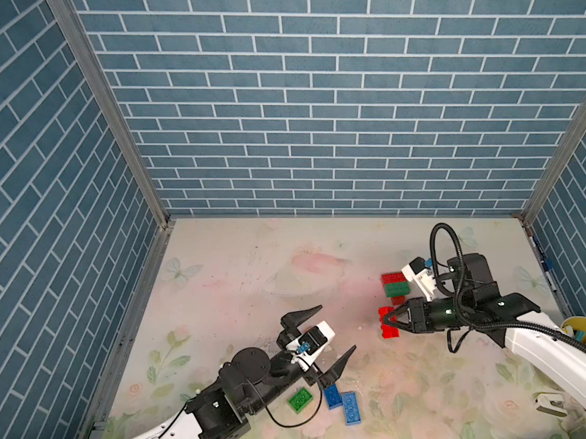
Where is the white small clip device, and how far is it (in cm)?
(546, 401), 84.4 cm
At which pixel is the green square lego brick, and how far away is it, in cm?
(299, 401), 85.2 cm
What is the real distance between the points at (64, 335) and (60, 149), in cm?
38.9
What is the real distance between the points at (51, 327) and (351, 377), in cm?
63.6
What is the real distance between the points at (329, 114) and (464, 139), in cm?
38.0
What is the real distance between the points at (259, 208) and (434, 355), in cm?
70.4
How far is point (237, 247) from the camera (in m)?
1.168
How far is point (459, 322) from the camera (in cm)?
69.0
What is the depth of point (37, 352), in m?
0.732
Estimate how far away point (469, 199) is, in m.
1.230
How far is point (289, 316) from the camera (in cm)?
66.3
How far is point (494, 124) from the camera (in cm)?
102.4
